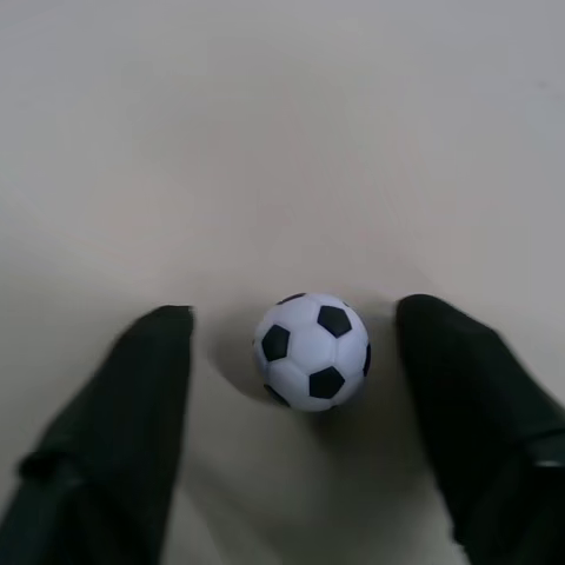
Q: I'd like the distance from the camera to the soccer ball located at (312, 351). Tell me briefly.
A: Looking through the camera, the soccer ball located at (312, 351) is about 8.1 cm away.
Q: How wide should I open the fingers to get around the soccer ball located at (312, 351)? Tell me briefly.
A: The soccer ball located at (312, 351) is approximately 2.1 cm in width.
